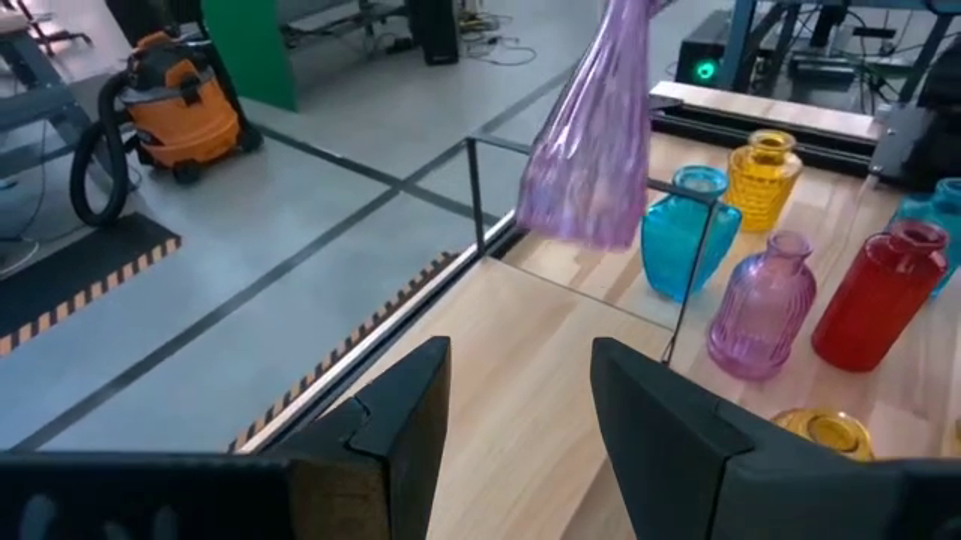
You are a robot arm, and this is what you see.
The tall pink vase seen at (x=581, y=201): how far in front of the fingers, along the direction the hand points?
~6.8 inches
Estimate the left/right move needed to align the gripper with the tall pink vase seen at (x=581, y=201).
1.7 inches right
